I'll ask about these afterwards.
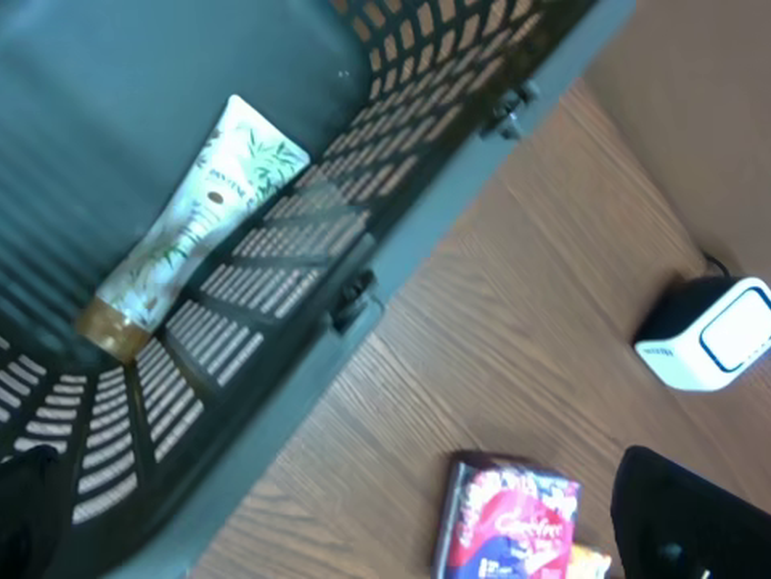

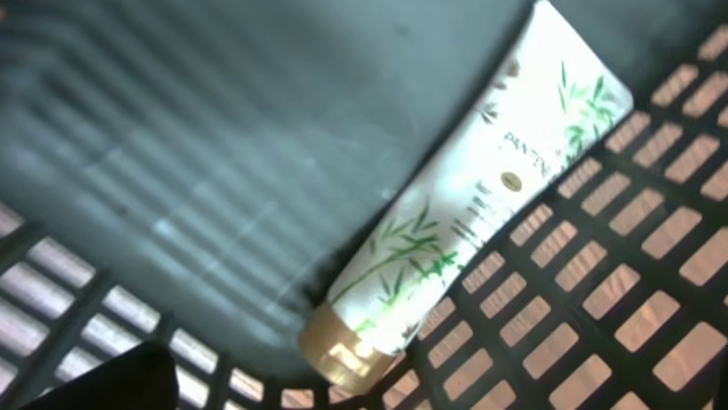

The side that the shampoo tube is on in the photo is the right.
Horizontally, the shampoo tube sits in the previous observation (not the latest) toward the left.
